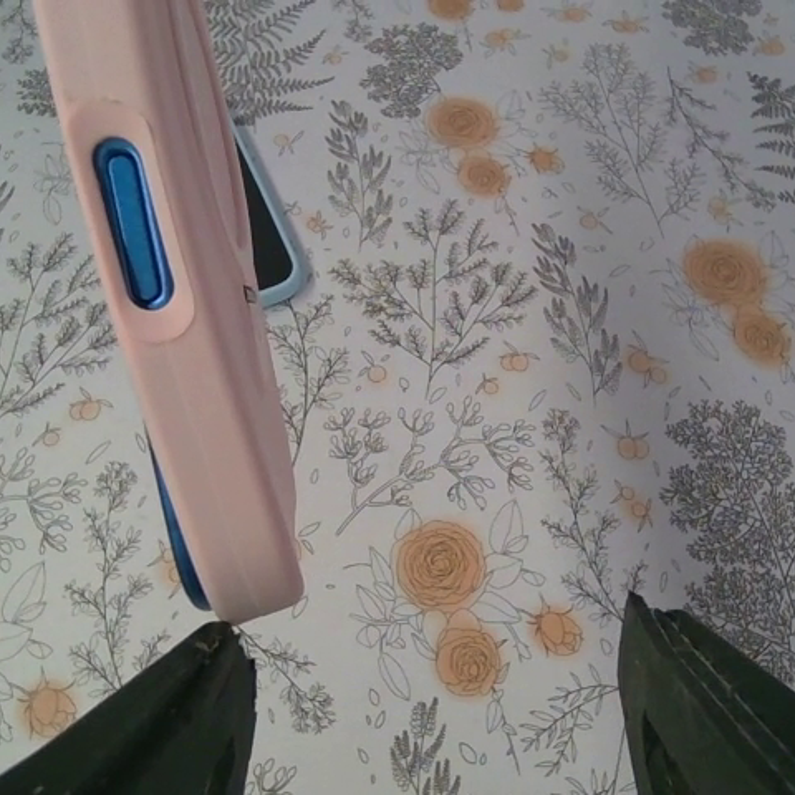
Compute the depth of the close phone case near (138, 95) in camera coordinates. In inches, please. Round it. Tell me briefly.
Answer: Close to 3 inches.
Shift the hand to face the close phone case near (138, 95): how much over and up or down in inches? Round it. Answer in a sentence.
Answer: The offset is 1 inch left and 3 inches up.
